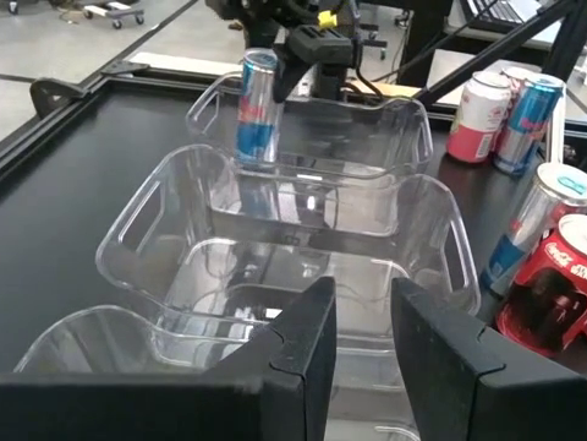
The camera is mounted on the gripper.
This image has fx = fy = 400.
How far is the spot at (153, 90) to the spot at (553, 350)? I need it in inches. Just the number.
27.0
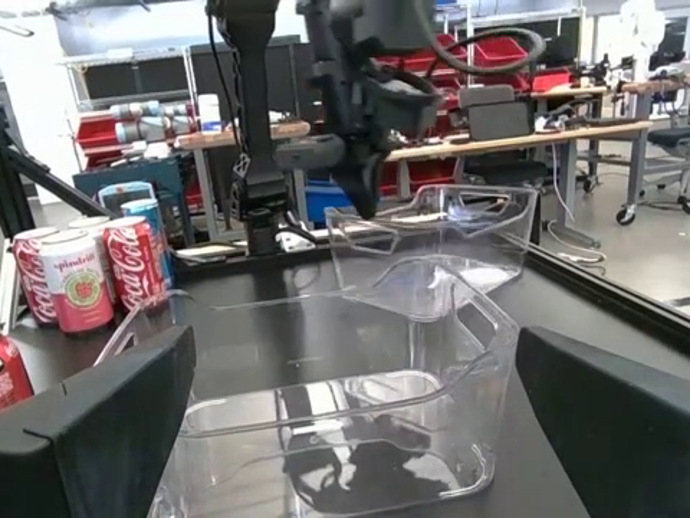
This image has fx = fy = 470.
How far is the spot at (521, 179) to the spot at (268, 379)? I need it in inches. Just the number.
101.3
